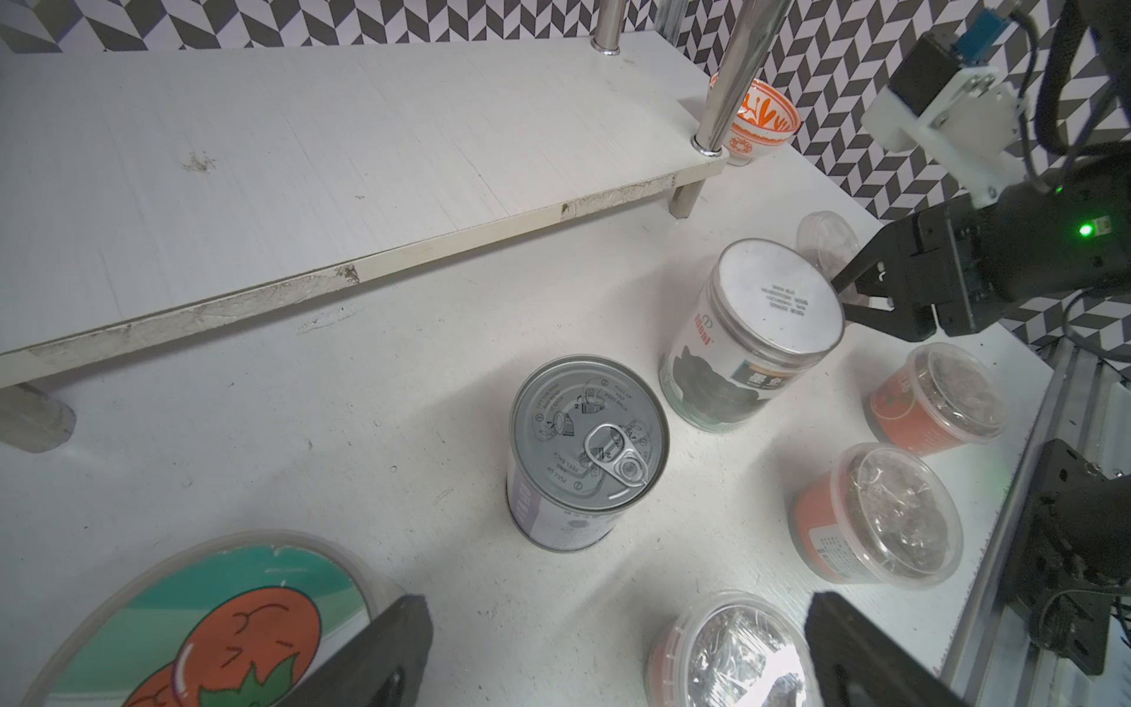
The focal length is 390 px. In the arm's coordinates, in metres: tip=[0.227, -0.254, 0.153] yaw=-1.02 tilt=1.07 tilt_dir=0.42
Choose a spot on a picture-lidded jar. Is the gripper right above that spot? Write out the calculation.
Picture-lidded jar: at (201, 617)
Spot straight below the gripper: (534, 628)
Error right in the image ≈ -0.106 m
Error up in the image ≈ -0.002 m
Image right, in the arm's axes = (cos(yaw), sin(yaw)) = (cos(-1.02), sin(-1.02)) = (0.523, -0.852)
Image up, in the arm's axes = (-sin(yaw), cos(yaw)) = (0.852, 0.523)
Move = error right × image right + error up × image up = -0.106 × (0.523, -0.852) + (-0.002) × (0.852, 0.523) = (-0.057, 0.089) m
New position = tip + move = (0.227, -0.254) + (-0.057, 0.089) = (0.170, -0.165) m
Length of the move = √((-0.057)² + 0.089²) = 0.106 m
Lined up (within 0.02 m)? 0.106 ≥ 0.02, so no
